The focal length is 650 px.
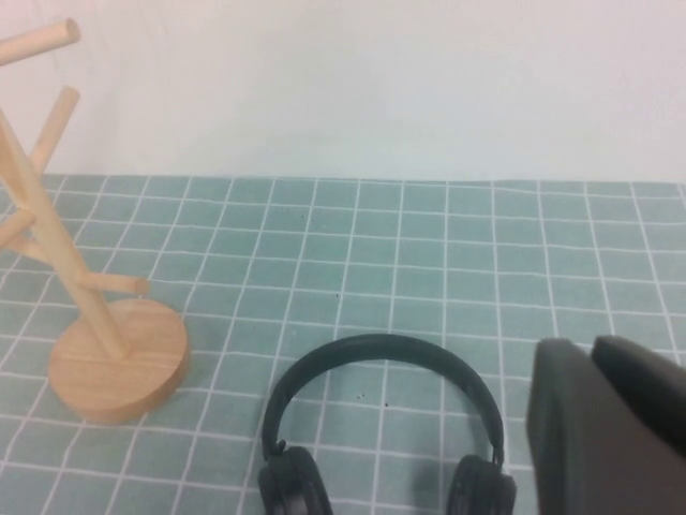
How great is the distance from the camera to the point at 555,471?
7.7 cm

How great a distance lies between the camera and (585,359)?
4.09 inches

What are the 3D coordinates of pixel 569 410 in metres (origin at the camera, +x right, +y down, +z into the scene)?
(0.032, 0.020, 0.090)

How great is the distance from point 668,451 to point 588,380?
0.057 feet

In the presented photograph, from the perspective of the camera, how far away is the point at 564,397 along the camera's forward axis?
0.093 metres

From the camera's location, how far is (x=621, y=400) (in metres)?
0.093

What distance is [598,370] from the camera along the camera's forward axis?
10.1cm

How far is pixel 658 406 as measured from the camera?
9.0 centimetres

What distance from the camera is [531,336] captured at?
50.4 cm

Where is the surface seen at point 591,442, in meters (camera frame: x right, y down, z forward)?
(0.032, 0.022, 0.082)

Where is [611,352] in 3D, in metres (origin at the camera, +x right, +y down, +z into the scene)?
(0.045, 0.014, 0.107)

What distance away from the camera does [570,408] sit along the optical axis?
0.090m

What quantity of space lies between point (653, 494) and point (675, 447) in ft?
0.042

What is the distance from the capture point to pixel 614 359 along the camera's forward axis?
0.341ft
